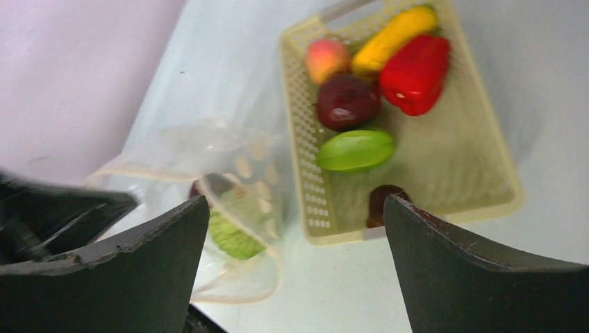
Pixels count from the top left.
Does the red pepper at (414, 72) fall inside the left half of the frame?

no

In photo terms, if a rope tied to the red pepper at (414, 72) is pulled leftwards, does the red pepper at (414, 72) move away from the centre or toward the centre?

toward the centre

